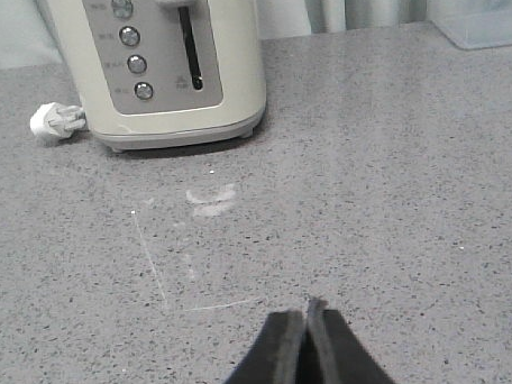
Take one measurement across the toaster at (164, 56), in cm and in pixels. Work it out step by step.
Physical size ≈ 14.4 cm
Opposite edges: (67, 64), (259, 49)
Apparent size = sqrt((259 - 67)^2 + (64 - 49)^2) = 193 px
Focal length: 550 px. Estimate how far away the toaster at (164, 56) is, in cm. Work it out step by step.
Depth = focal length * physical size / apparent size = 550 * 14.4 / 193 = 41.0 cm
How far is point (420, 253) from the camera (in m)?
0.349
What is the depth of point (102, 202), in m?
0.418
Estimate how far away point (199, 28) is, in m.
0.397
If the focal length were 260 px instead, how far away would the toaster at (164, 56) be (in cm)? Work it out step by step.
Depth = focal length * physical size / apparent size = 260 * 14.4 / 193 = 19.4 cm
